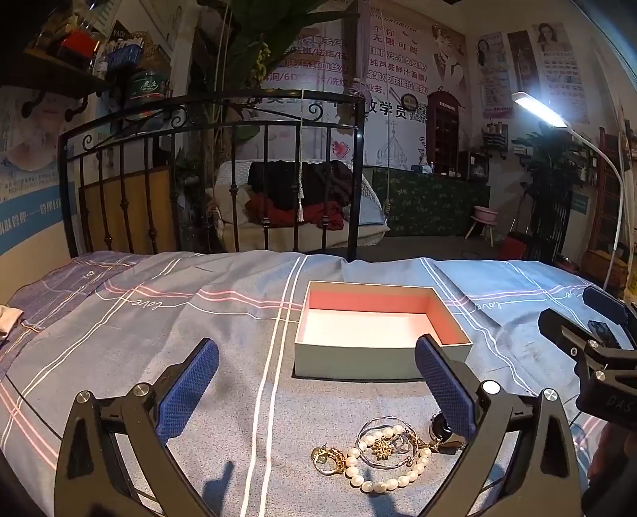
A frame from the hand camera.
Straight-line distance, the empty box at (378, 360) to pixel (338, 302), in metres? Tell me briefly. Approximately 0.15 m.
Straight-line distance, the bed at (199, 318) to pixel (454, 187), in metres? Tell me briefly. Approximately 3.01 m.
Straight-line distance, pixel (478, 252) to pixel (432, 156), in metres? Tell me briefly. Approximately 1.33 m.
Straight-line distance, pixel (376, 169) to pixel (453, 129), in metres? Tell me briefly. Approximately 1.54 m.
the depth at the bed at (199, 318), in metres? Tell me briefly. 0.31 m.
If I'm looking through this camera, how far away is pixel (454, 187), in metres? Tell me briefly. The depth is 2.49 m.
